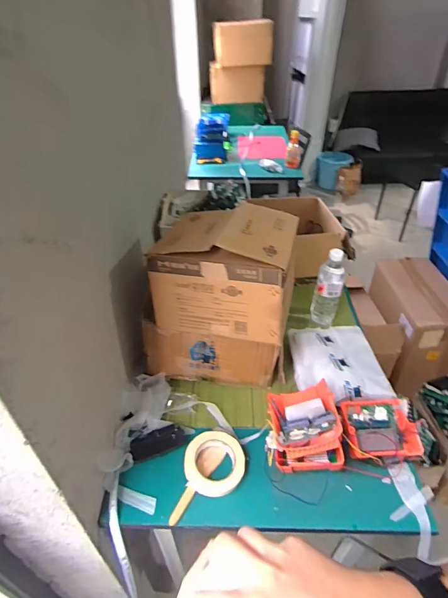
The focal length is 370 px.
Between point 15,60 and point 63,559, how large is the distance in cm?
80.9

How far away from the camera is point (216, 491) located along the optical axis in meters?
0.705

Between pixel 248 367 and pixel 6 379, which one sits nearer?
pixel 6 379

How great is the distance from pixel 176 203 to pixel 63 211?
2.616ft

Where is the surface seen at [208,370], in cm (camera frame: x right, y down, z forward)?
(-3.5, 16.1, 83.6)

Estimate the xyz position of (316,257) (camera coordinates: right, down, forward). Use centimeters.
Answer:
(29.5, -13.2, 118.9)

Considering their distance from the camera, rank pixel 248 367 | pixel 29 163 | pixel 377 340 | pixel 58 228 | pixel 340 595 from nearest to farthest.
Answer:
pixel 340 595 → pixel 29 163 → pixel 58 228 → pixel 248 367 → pixel 377 340

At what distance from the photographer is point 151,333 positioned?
82.7 centimetres

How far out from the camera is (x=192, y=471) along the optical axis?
71.7 cm

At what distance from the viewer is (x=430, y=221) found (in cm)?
160.4

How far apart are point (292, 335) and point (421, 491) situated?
1.382ft

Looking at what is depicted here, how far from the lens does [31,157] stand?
1.531ft

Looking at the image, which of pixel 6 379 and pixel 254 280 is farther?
pixel 254 280

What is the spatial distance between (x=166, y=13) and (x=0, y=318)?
1.345 meters

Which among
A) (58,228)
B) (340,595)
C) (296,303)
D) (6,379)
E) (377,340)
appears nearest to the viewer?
(340,595)

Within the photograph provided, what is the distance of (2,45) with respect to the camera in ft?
1.315

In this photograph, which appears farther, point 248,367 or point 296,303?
point 296,303

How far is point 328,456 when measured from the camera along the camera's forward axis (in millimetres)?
736

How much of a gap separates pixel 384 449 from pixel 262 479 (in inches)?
9.49

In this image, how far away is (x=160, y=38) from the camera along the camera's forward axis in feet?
4.042

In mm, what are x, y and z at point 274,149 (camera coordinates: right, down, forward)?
(314, -938, 2332)

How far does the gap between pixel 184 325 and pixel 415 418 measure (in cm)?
97.4

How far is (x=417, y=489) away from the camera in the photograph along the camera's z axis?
702 mm
